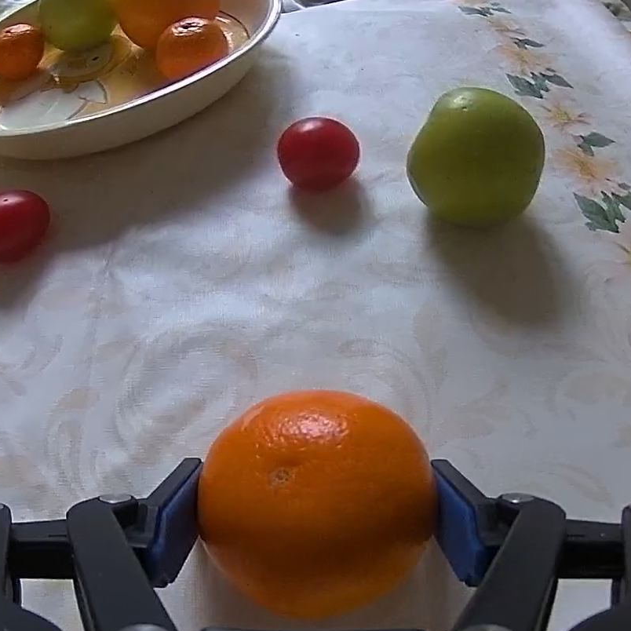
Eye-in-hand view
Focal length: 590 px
Query: Sweeping the gripper from the image's right edge toward its left edge, which object does it meet first, the green apple or the orange @ (316, 501)?
1. the green apple
2. the orange
Result: 1
Query: In a frame centered on the green apple with image x pointing right, is the x coordinate of the orange @ (316, 501) positive or negative?
1. negative
2. positive
Result: 1
Query: Does the orange @ (316, 501) fall short of being as close to the camera as the green apple?
1. yes
2. no
Result: 2
Query: If the camera moved only as far as the orange @ (316, 501) is away, would it still fall short of the green apple?
1. no
2. yes
Result: 2
Query: Suppose the picture is shown in a mirror. Does the cream bowl @ (179, 93) then appear on the right?
1. yes
2. no
Result: 1
